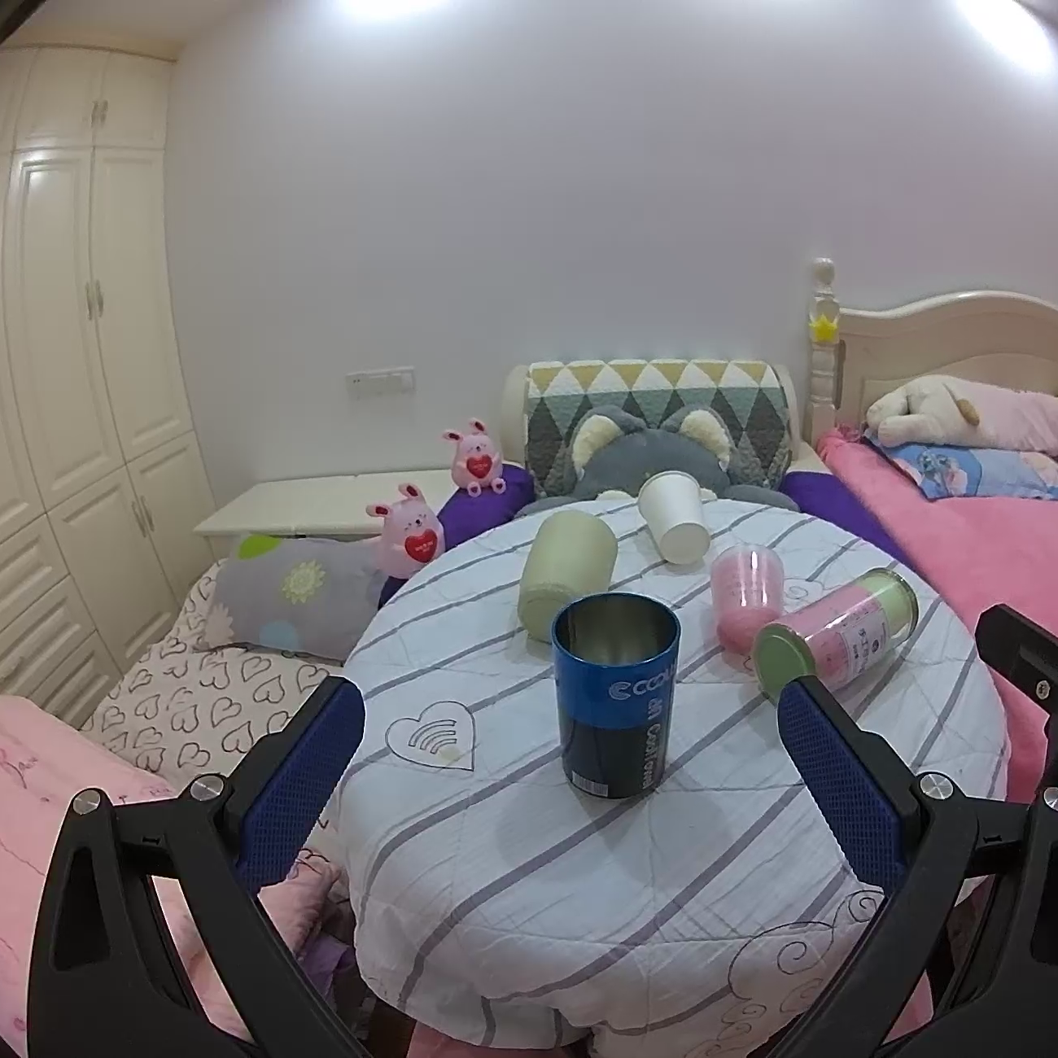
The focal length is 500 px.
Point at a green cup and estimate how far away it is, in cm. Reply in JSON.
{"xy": [567, 574], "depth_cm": 39.2}
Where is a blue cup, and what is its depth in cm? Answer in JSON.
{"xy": [616, 705], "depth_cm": 23.2}
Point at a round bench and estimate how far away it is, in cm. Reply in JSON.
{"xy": [661, 896], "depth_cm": 20.6}
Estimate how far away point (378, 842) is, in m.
0.25
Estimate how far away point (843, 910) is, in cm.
17.6
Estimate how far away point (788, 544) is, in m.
0.52
